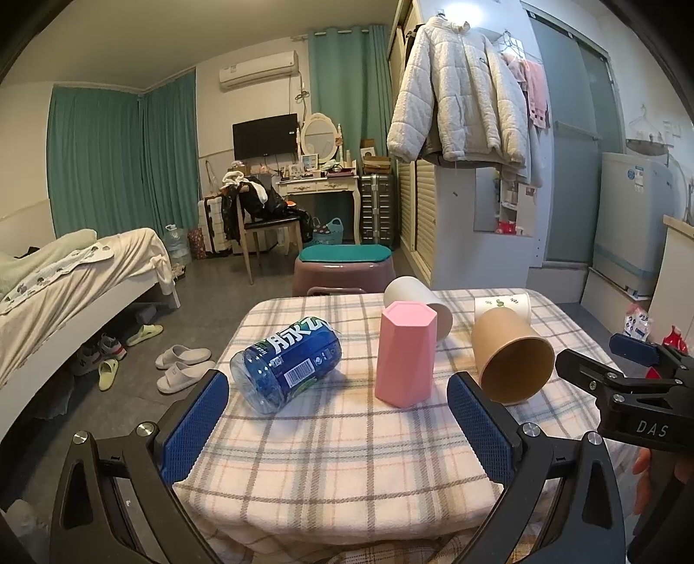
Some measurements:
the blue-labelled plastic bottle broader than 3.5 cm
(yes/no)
yes

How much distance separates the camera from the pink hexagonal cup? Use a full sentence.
Relative to the camera, the pink hexagonal cup sits at a depth of 23.3 cm.

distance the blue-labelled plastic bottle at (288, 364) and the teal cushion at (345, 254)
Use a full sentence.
Measured in 3D, the distance from the blue-labelled plastic bottle to the teal cushion is 66.3 cm.

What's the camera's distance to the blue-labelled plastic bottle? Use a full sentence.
The distance from the camera to the blue-labelled plastic bottle is 24.7 cm.

